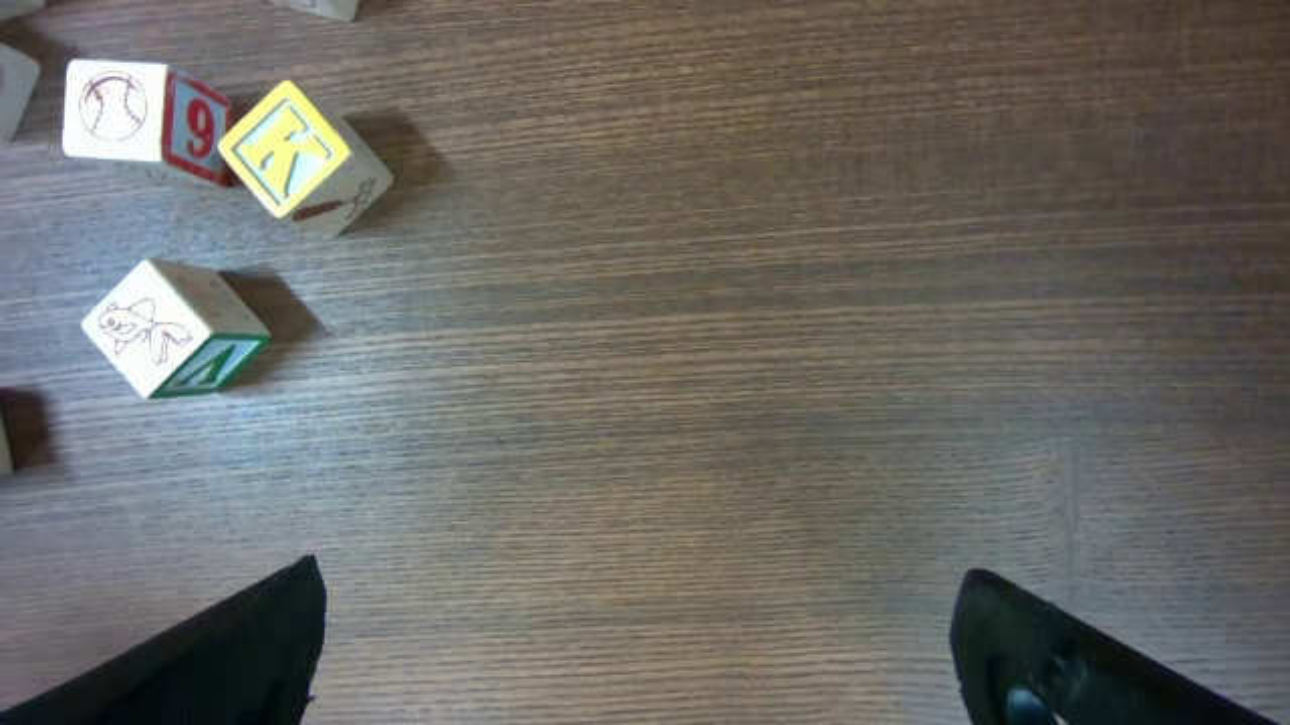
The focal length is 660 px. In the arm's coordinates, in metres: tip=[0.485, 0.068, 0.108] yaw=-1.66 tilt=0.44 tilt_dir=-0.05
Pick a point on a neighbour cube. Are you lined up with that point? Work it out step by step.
Neighbour cube: at (146, 117)
Going straight down, the gripper lands at: (647, 473)
Error right in the image ≈ -0.147 m
Error up in the image ≈ 0.106 m
Image right, in the arm's axes = (cos(yaw), sin(yaw)) = (cos(-1.66), sin(-1.66)) = (-0.089, -0.996)
Image up, in the arm's axes = (-sin(yaw), cos(yaw)) = (0.996, -0.089)
Move = error right * image right + error up * image up = -0.147 * (-0.089, -0.996) + 0.106 * (0.996, -0.089) = (0.119, 0.137) m
Goal = tip + move = (0.485, 0.068) + (0.119, 0.137) = (0.604, 0.205) m
Distance to move = sqrt(0.119^2 + 0.137^2) = 0.181 m
Lined up (within 0.02 m)? 0.181 >= 0.02, so no
